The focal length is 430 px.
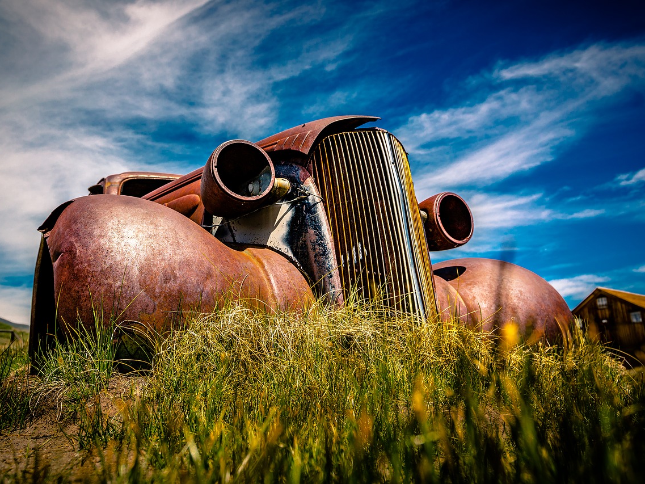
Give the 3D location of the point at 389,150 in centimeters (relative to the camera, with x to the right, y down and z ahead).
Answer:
(59, -81, 381)

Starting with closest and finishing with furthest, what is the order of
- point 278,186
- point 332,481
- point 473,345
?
1. point 332,481
2. point 473,345
3. point 278,186

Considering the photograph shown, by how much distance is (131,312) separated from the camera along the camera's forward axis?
89.8 inches

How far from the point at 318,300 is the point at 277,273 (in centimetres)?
35

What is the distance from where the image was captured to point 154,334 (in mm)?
2350

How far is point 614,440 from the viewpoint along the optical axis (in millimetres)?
1195

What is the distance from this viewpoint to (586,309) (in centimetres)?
782

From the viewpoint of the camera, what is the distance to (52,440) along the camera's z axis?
165cm

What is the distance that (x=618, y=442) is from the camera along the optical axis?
1289 mm

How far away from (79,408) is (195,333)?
0.65 m

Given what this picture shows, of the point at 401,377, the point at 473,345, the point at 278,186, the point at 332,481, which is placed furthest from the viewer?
the point at 278,186

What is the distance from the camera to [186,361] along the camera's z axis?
2.21m

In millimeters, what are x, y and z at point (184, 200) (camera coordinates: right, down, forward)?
(-1331, -398, 4102)

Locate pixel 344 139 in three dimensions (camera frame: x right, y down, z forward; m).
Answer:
(0.19, -0.89, 3.74)

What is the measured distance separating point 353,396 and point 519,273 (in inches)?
128

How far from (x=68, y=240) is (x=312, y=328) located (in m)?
1.45

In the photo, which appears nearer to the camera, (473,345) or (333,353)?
(333,353)

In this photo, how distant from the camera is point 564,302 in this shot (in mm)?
4522

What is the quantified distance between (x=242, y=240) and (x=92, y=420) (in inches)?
80.0

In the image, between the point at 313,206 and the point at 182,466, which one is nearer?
the point at 182,466

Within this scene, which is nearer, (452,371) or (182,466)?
(182,466)

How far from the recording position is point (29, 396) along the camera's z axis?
194 centimetres

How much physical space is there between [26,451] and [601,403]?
186cm
